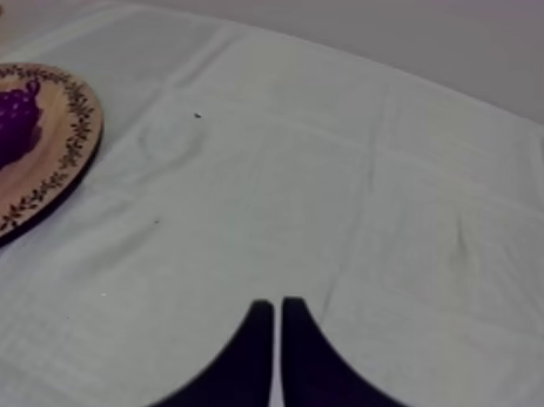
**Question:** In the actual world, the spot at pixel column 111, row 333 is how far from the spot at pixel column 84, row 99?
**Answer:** 9.4 inches

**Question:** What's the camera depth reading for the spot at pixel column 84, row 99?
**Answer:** 15.8 inches

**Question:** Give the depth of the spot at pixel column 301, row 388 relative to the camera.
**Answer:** 2.8 inches

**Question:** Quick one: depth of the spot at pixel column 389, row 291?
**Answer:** 12.8 inches

